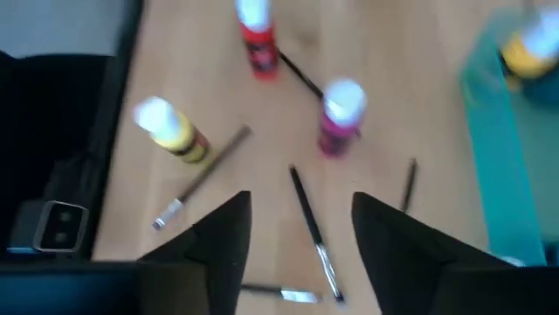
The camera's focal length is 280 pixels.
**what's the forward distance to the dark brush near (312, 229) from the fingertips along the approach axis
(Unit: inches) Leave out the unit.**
5.2

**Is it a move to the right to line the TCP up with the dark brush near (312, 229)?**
Yep

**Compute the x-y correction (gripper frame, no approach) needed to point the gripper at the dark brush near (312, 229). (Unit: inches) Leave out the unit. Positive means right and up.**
[0.9, -4.1]

